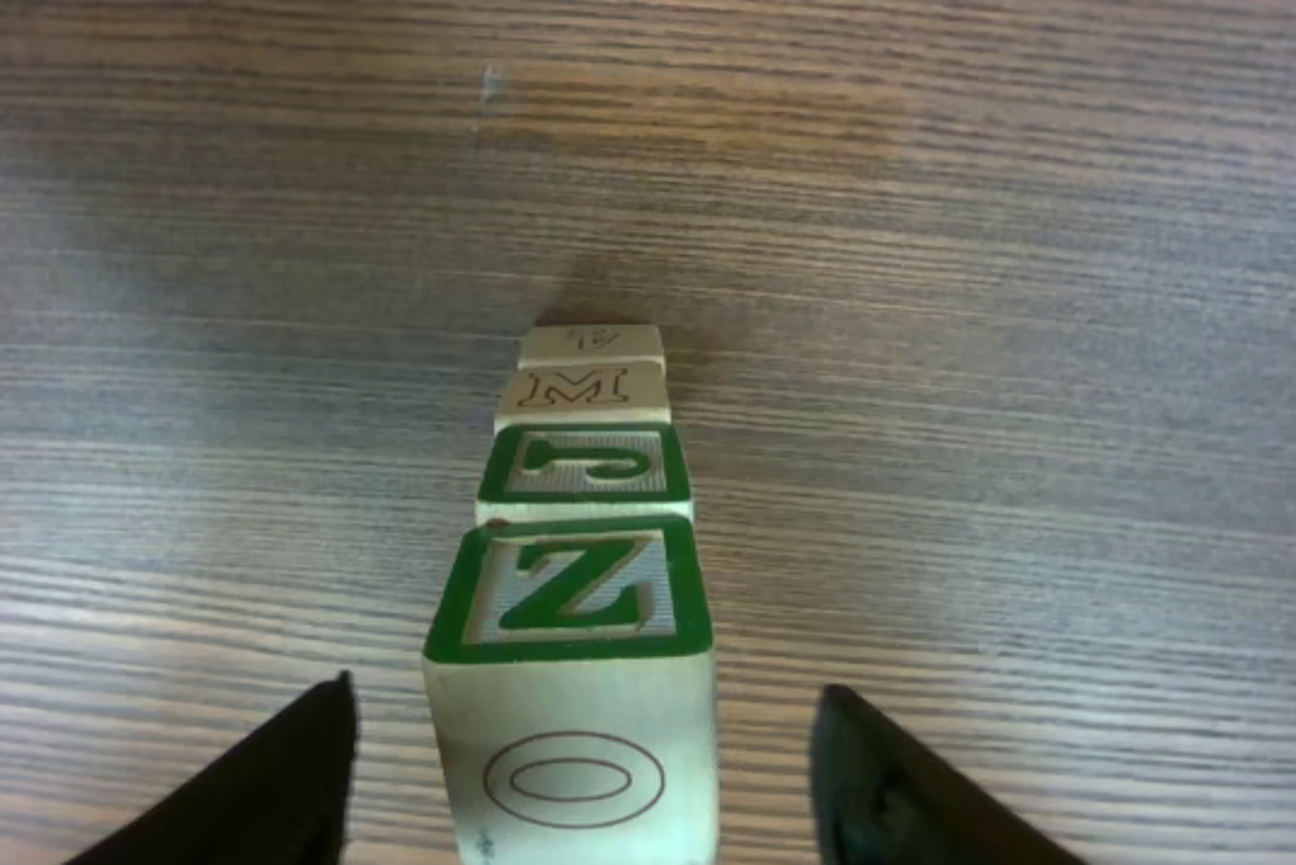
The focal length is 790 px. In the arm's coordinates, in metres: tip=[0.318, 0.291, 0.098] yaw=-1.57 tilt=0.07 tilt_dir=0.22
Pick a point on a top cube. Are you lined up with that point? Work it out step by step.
Top cube: pixel (587, 342)
Where the gripper would land: (581, 723)
Gap right in the picture ~ -0.001 m
Gap up in the picture ~ 0.024 m
Picture right, in the arm's axes = (cos(yaw), sin(yaw)) = (cos(-1.57), sin(-1.57)) = (0.001, -1.000)
Picture up, in the arm's axes = (-sin(yaw), cos(yaw)) = (1.000, 0.001)
Move = gap right * picture right + gap up * picture up = -0.001 * (0.001, -1.000) + 0.024 * (1.000, 0.001) = (0.024, 0.001) m
Goal = tip + move = (0.318, 0.291) + (0.024, 0.001) = (0.342, 0.292) m
Distance to move = sqrt(0.024**2 + 0.001**2) = 0.024 m
Lined up (within 0.02 m)? 0.024 >= 0.02, so no
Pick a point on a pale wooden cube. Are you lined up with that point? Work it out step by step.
Pale wooden cube: pixel (568, 645)
Where the gripper would land: (581, 723)
Gap right in the picture ~ -0.001 m
Gap up in the picture ~ 0.017 m
Picture right, in the arm's axes = (cos(yaw), sin(yaw)) = (cos(-1.57), sin(-1.57)) = (0.001, -1.000)
Picture up, in the arm's axes = (-sin(yaw), cos(yaw)) = (1.000, 0.001)
Move = gap right * picture right + gap up * picture up = -0.001 * (0.001, -1.000) + 0.017 * (1.000, 0.001) = (0.017, 0.001) m
Goal = tip + move = (0.318, 0.291) + (0.017, 0.001) = (0.335, 0.292) m
Distance to move = sqrt(0.017**2 + 0.001**2) = 0.017 m
Lined up (within 0.02 m)? 0.017 < 0.02, so yes
